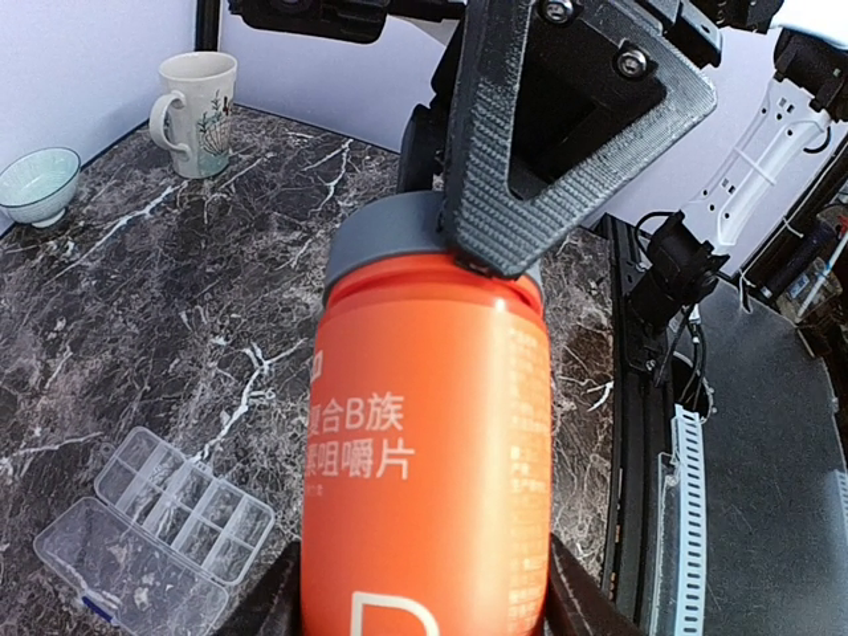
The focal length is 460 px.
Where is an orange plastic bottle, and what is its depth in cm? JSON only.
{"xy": [428, 504], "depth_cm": 6.5}
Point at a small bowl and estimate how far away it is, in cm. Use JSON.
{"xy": [40, 184], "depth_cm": 39.6}
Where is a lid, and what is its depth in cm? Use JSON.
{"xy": [151, 557], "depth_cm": 25.2}
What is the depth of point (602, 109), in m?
0.101
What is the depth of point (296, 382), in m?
0.371
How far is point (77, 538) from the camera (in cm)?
24.0
